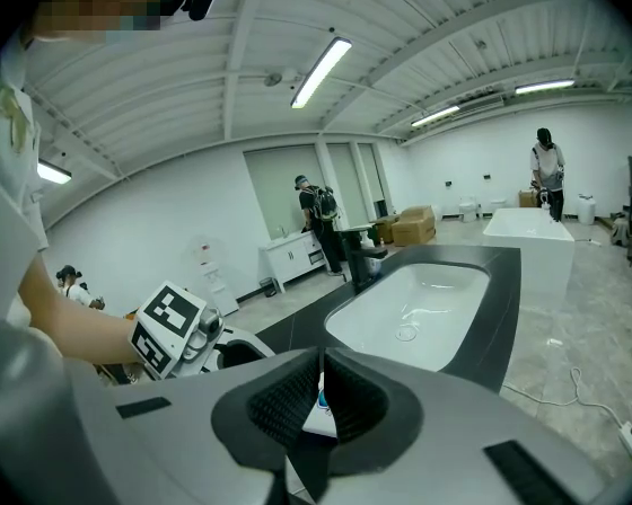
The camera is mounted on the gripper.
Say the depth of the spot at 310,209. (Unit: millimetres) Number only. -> 2735
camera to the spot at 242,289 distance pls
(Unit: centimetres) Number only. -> 287.2
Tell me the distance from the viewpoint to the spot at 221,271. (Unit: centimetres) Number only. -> 271.6
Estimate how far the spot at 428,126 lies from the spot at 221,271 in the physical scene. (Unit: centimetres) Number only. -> 640.8
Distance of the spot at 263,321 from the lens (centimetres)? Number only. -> 210.8
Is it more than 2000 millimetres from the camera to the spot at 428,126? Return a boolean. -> true
